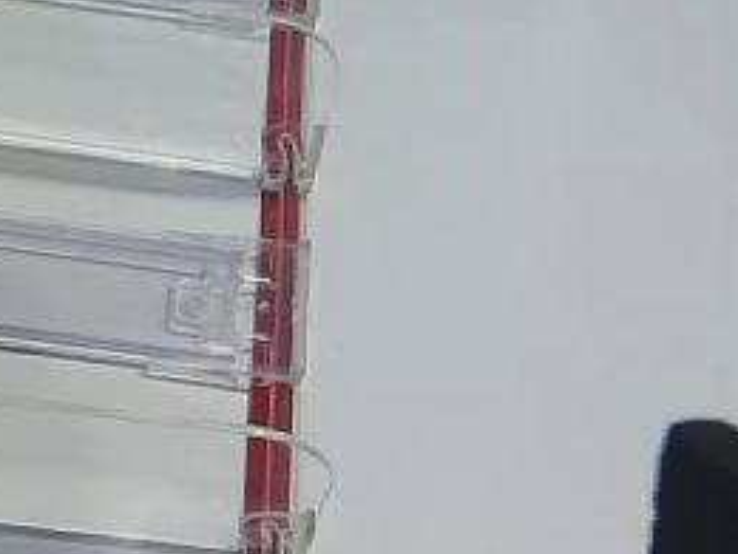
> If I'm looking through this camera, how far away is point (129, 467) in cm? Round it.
31 cm
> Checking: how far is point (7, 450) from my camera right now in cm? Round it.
30 cm
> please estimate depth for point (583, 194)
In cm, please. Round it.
38 cm
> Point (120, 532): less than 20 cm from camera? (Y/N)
N
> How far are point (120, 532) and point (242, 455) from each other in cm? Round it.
3 cm
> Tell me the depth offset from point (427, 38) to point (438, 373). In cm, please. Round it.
-6 cm
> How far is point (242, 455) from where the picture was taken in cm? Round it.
32 cm
